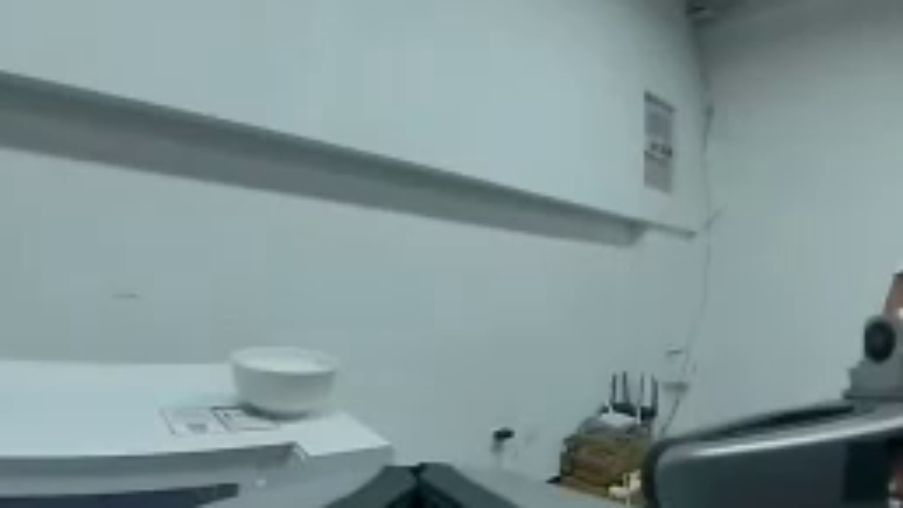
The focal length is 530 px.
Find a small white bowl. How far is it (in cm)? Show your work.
Position in the image: (281, 373)
Opposite edges: (232, 383), (334, 383)
Apparent size = 334 - 232 = 102 px
Actual size ≈ 8.9 cm
Distance from the camera = focal length · actual size / apparent size = 530 · 8.9 / 102 = 46.2 cm
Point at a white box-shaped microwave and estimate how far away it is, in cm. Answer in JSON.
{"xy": [68, 460], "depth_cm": 29.9}
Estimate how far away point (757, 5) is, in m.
3.12
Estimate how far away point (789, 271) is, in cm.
284.6
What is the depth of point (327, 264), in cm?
168.9
